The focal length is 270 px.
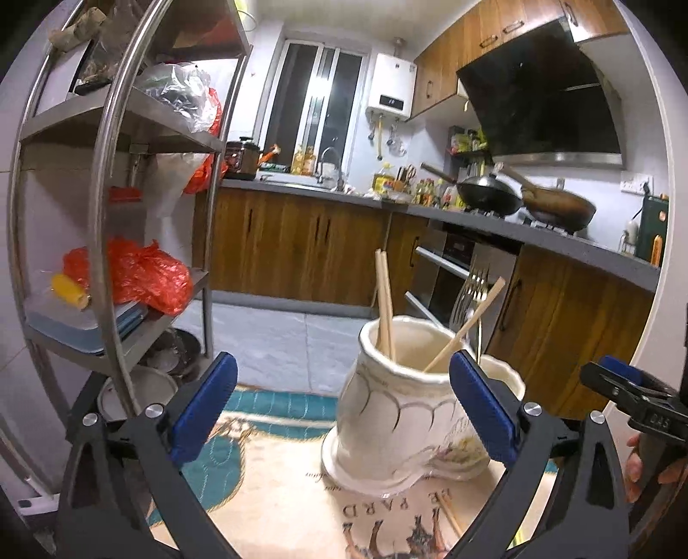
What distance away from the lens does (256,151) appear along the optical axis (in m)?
1.521

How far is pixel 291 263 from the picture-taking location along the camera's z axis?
1.598 m

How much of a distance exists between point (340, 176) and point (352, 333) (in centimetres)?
115.7

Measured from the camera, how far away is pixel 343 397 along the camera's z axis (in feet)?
0.596

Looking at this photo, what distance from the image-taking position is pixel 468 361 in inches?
3.80

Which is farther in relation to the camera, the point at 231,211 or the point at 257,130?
the point at 257,130

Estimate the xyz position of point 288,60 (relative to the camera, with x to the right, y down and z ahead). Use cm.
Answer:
(-46.4, -196.0, 169.9)

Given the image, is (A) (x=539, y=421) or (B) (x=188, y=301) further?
(B) (x=188, y=301)

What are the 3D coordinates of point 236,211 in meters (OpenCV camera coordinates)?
(-0.616, -0.416, 1.441)

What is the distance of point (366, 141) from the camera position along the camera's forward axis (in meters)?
1.930

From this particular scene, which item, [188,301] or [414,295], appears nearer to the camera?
[188,301]

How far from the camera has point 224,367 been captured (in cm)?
9.9

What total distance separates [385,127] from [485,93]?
3.326 ft

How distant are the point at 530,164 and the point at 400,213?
2.700 ft

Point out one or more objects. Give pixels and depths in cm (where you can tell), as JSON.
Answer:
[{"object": "grey counter", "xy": [557, 238], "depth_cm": 42.9}, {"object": "slanted black hood", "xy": [538, 94]}]

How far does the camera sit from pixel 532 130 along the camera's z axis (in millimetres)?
878

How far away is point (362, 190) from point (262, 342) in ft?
4.533

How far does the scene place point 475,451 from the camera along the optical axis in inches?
6.82
